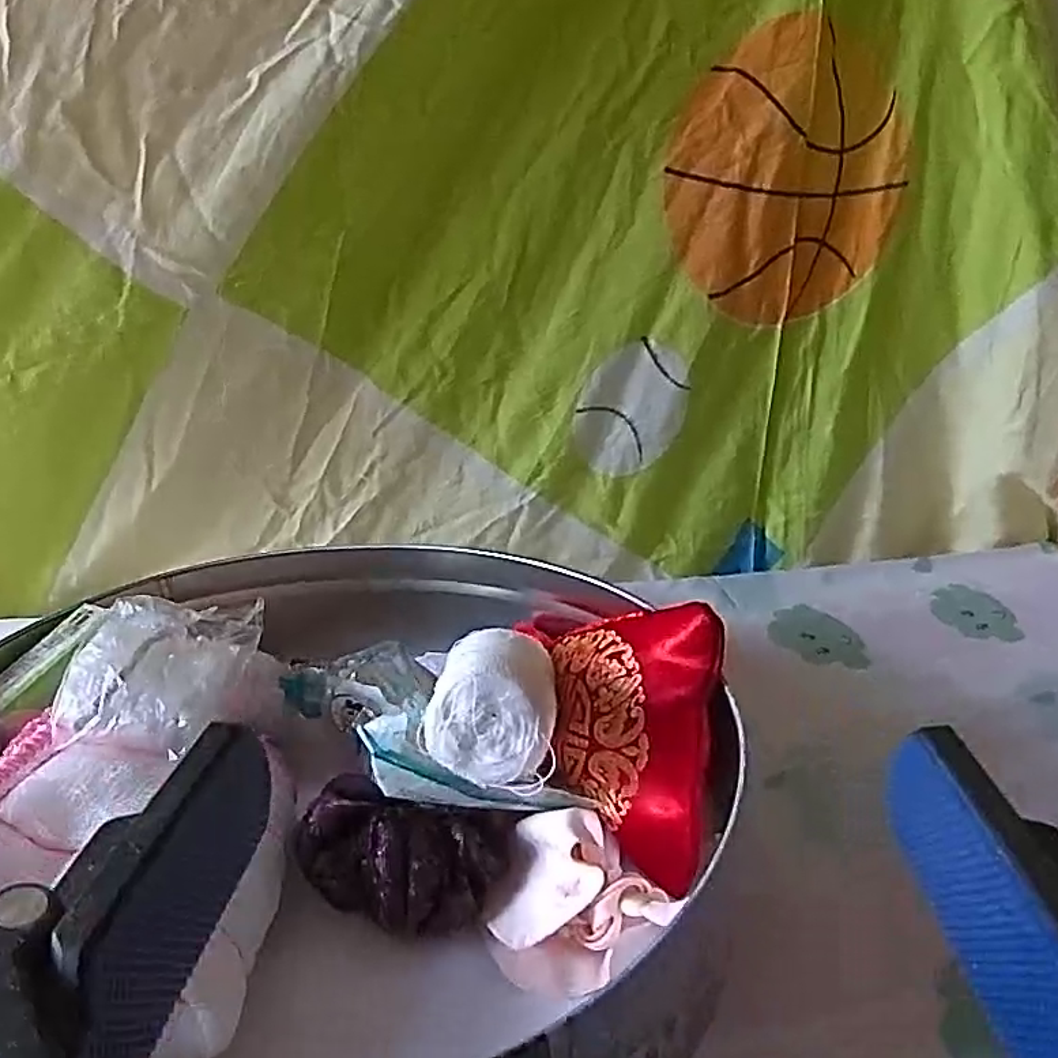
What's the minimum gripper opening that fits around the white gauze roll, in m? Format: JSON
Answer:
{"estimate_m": 0.032}
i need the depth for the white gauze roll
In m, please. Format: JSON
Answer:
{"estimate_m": 0.210}
